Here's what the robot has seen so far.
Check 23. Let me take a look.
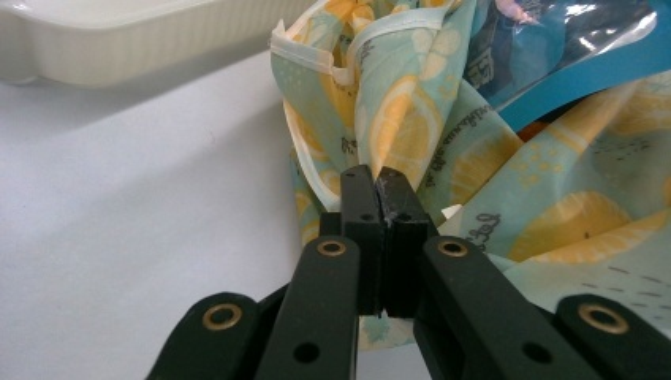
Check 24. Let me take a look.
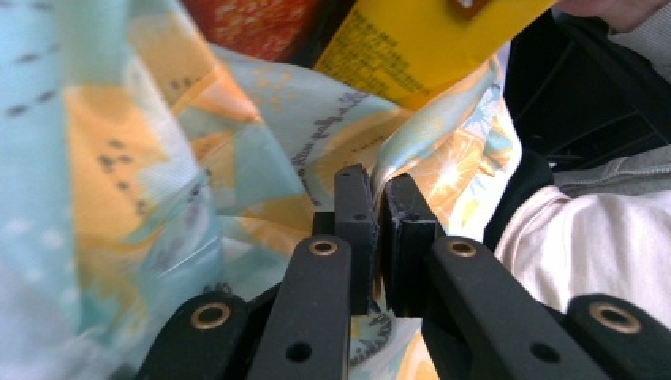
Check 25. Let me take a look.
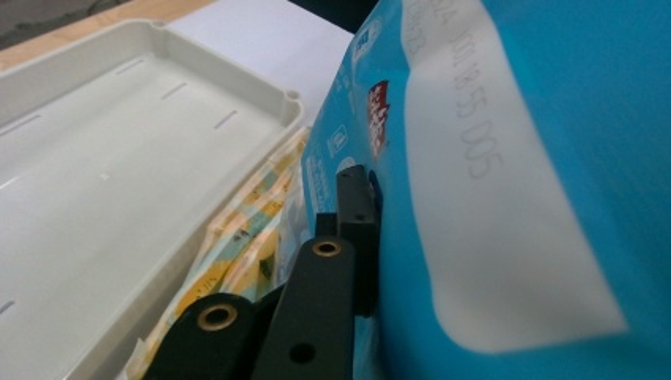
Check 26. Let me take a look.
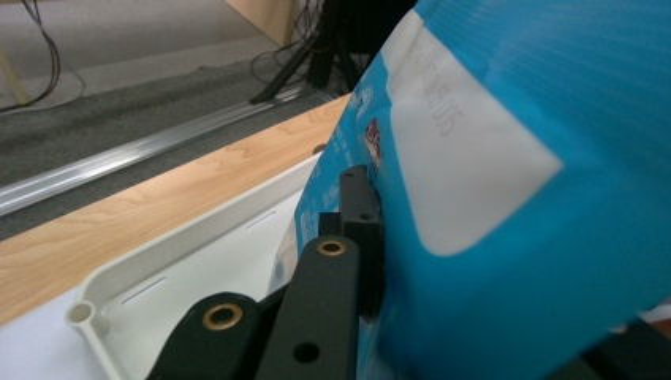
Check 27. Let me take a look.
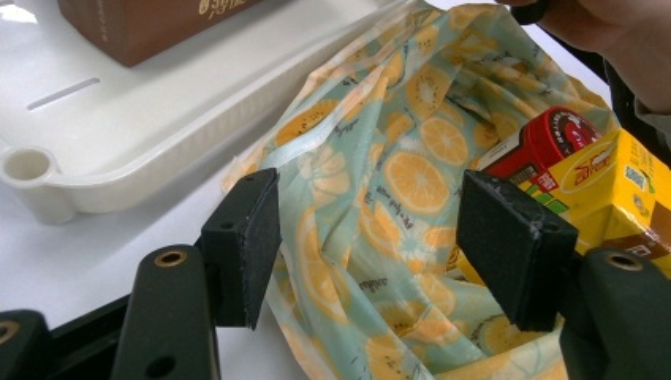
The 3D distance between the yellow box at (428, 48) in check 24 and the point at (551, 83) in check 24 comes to 39.5 centimeters.
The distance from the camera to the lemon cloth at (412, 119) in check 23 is 11.6 centimeters.
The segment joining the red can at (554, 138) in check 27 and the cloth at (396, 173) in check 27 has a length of 9.8 centimeters.
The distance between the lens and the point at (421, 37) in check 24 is 9.7 centimeters.
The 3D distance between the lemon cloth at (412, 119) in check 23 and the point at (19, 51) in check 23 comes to 13.8 centimeters.
